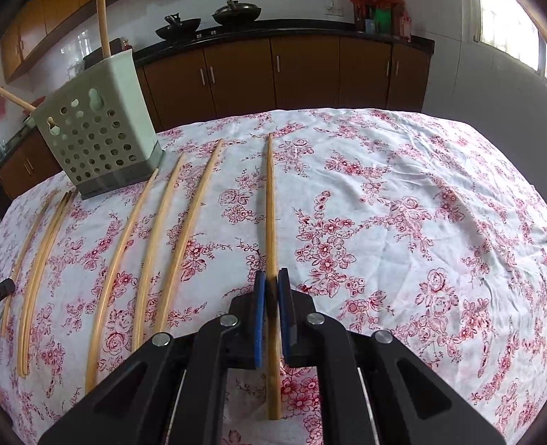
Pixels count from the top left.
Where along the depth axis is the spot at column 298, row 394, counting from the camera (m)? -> roughly 0.084m
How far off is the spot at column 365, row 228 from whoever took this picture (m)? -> roughly 0.149m
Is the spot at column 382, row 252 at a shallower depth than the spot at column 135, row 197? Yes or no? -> yes
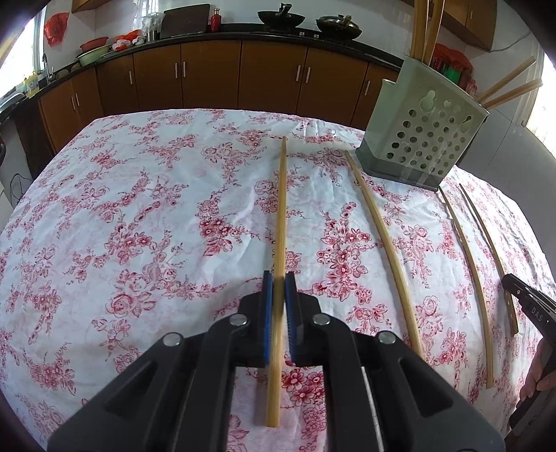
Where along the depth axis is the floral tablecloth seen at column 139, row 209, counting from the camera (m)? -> roughly 0.147m
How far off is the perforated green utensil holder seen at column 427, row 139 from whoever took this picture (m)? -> roughly 0.174m
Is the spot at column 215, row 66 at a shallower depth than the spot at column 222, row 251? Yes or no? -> no
